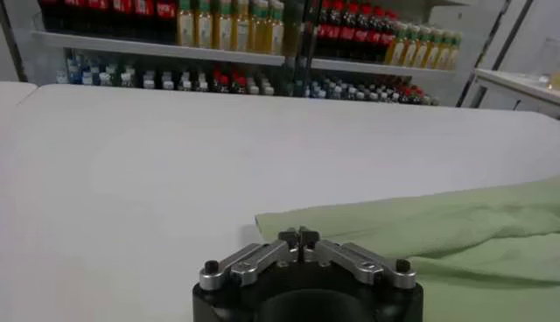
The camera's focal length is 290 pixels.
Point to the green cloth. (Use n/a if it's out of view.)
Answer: (456, 227)
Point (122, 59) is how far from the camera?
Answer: about 49.0 inches
